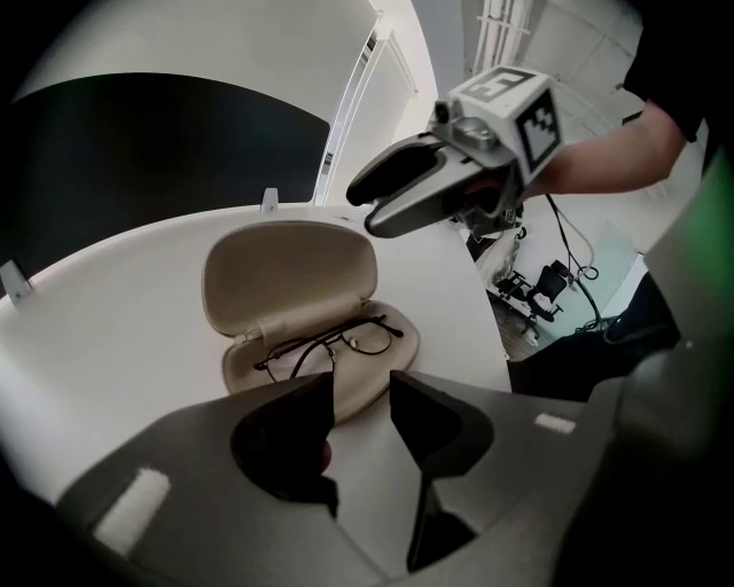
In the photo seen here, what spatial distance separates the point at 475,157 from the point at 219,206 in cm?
42.2

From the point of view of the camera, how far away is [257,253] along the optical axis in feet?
0.375

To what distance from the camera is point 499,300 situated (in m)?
2.384

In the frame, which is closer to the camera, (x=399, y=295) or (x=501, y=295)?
(x=399, y=295)

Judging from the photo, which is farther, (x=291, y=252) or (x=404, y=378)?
(x=291, y=252)

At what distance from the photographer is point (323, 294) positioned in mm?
161

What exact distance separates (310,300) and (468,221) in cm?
18.0

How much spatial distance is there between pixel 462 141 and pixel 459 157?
2.1 centimetres

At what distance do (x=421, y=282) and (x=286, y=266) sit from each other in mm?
280

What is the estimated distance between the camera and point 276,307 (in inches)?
5.13

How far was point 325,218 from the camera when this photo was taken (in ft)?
1.545

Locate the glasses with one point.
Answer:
(326, 343)

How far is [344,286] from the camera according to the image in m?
0.175

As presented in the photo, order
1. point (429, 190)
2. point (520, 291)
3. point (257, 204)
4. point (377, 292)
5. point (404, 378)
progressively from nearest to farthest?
point (404, 378) < point (429, 190) < point (377, 292) < point (257, 204) < point (520, 291)

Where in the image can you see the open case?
(287, 275)

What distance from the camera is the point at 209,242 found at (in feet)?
0.711

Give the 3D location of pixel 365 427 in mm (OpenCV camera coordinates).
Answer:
(2, 105, 111)

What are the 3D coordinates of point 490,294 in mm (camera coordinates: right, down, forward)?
(2070, 78, 2443)

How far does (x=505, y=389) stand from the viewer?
0.582 feet
